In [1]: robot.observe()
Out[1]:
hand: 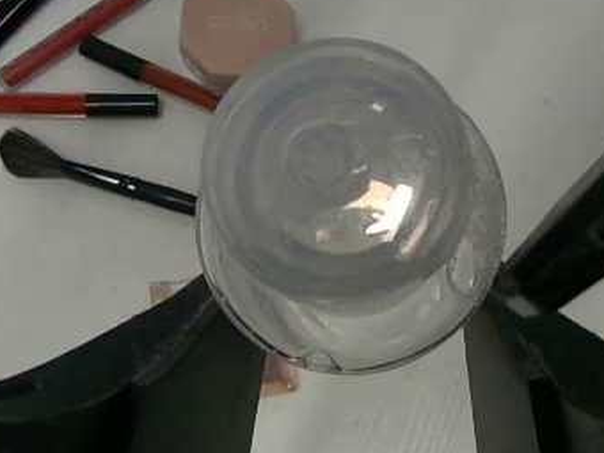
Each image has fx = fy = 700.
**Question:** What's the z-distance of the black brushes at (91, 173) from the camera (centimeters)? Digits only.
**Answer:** 38.7

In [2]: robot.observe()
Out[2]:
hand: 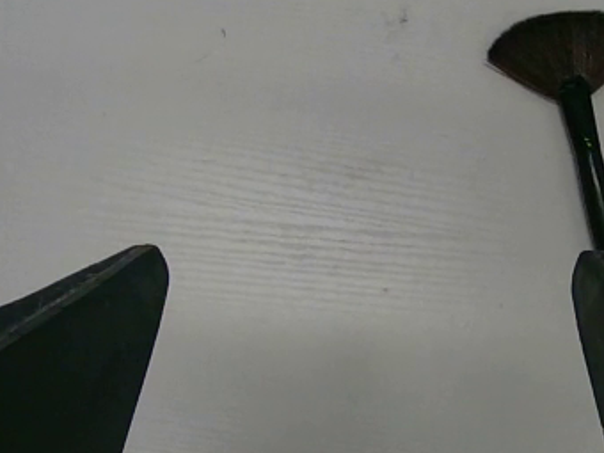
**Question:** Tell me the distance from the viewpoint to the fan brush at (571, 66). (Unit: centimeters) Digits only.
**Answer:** 34.9

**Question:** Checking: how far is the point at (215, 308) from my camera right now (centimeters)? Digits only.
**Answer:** 34.8

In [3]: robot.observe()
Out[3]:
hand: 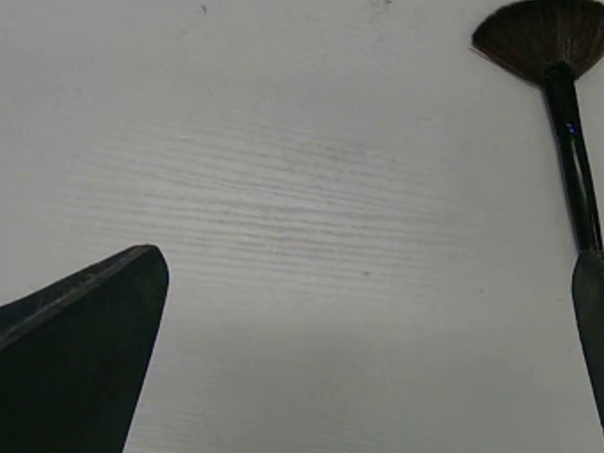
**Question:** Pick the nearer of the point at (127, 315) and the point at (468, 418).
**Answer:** point at (127, 315)

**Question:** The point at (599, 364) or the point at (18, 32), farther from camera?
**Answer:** point at (18, 32)

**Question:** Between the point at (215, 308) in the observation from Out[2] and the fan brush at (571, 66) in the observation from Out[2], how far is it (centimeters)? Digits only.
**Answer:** 22.1

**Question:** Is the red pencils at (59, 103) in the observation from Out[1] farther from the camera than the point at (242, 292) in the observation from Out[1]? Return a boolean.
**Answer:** True

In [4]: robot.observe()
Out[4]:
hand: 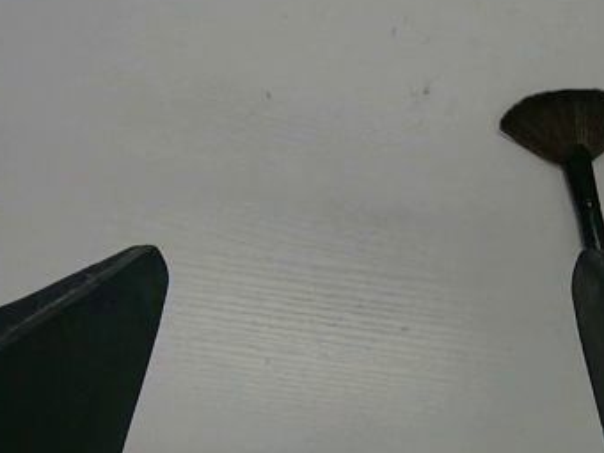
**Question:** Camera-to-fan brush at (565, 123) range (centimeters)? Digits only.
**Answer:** 39.8

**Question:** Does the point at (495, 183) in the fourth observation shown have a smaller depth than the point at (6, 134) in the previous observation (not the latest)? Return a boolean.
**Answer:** False

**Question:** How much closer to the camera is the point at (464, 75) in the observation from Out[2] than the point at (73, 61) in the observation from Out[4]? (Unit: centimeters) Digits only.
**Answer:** 5.9

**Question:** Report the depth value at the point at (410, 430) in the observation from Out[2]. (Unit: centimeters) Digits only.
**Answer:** 34.1

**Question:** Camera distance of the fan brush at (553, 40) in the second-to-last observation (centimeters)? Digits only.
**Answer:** 34.9

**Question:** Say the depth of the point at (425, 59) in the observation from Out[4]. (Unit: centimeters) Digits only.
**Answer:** 41.9

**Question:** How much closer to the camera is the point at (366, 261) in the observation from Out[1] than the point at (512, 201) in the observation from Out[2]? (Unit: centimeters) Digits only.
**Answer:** 26.7

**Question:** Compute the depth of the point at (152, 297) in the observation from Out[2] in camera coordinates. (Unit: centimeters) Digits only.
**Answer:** 15.0

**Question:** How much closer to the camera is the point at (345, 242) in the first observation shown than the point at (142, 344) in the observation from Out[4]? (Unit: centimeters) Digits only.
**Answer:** 6.1

